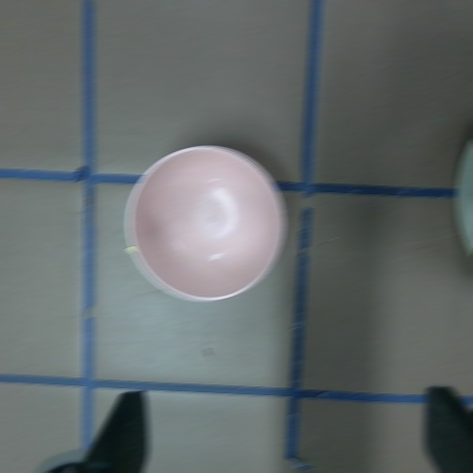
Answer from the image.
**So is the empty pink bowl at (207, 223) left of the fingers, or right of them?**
Left for the empty pink bowl at (207, 223).

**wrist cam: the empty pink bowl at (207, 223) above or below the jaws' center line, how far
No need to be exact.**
A correction of 37 mm up.

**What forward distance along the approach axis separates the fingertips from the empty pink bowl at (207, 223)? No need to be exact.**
The empty pink bowl at (207, 223): 344 mm.

